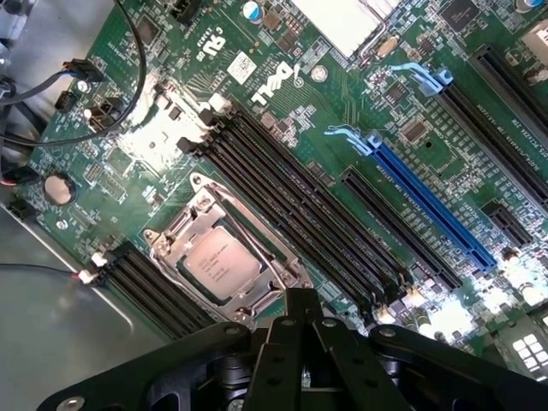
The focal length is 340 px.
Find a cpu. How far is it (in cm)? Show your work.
Position in the image: (221, 264)
Edge pixels: (197, 240), (243, 286)
Span in pixels = sqrt((243 - 197)^2 + (286 - 240)^2) = 65 px
True span ≈ 4.1 cm
Depth = focal length * true span / span in pixels = 340 * 4.1 / 65 = 21.4 cm
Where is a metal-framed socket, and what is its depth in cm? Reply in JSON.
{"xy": [175, 248], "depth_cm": 21.9}
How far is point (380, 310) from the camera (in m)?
0.19
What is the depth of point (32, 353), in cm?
19.2
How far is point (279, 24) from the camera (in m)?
0.17
